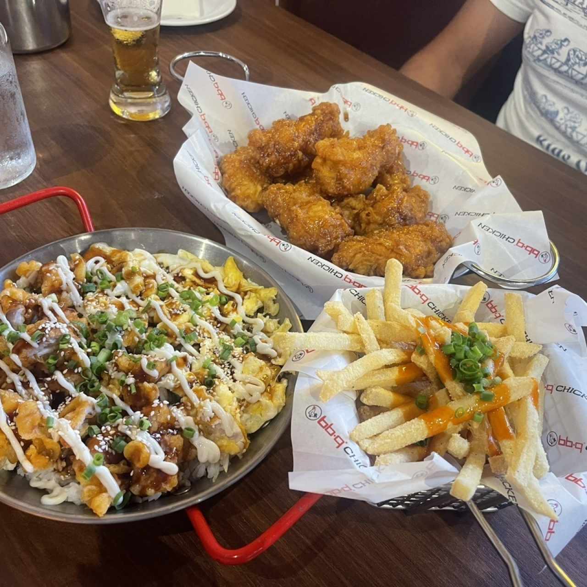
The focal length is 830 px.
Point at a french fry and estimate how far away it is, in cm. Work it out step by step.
Location: (447, 417)
Edges: (364, 450), (535, 380)
Size in pixels = √((535 - 364)² + (450 - 380)²) = 185 px
True size ≈ 10.5 cm
Depth = focal length × true size / size in pixels = 830 × 10.5 / 185 = 47.1 cm
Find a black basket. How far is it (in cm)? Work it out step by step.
Location: (445, 501)
Edges: (374, 503), (510, 501)
Size in pixels = √((510 - 374)² + (503 - 501)²) = 136 px
True size ≈ 7.9 cm
Depth = focal length × true size / size in pixels = 830 × 7.9 / 136 = 48.2 cm
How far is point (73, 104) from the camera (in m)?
0.78
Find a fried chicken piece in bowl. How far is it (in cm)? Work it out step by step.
Location: (396, 247)
Edges: (332, 259), (452, 241)
Size in pixels = √((452 - 332)² + (259 - 241)²) = 121 px
True size ≈ 9.3 cm
Depth = focal length × true size / size in pixels = 830 × 9.3 / 121 = 63.8 cm
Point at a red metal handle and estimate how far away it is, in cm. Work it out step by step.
Location: (257, 542)
Edges: (203, 545), (322, 495)
Size in pixels = √((322 - 203)² + (545 - 495)²) = 129 px
True size ≈ 6.9 cm
Depth = focal length × true size / size in pixels = 830 × 6.9 / 129 = 44.4 cm
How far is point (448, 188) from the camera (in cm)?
72.3
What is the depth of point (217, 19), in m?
0.92
